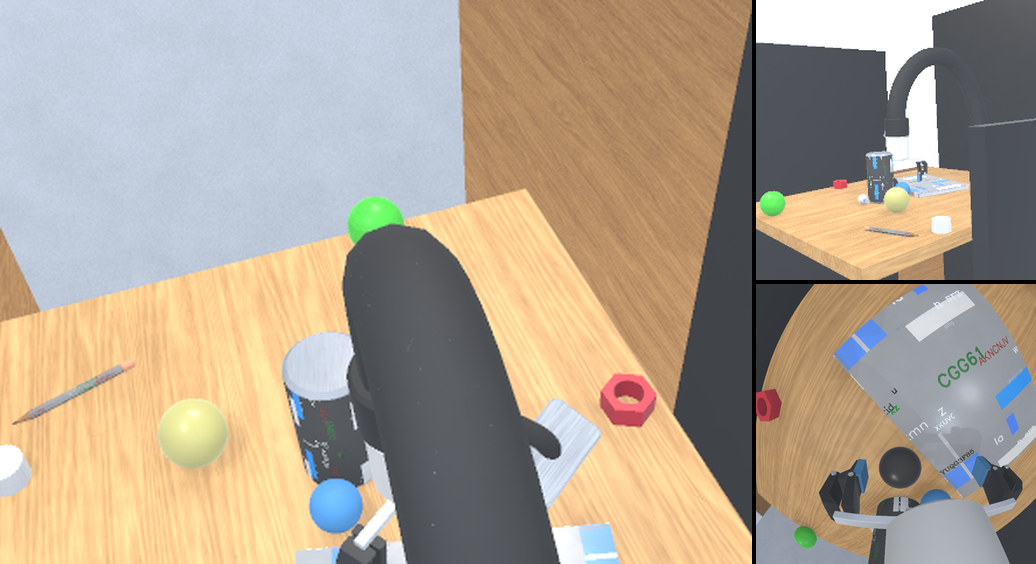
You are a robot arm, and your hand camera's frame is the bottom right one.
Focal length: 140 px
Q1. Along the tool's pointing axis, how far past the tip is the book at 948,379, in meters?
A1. Roughly 0.021 meters.

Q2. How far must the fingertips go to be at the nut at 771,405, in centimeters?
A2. Roughly 18.7 centimeters.

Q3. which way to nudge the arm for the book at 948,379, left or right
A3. Right.

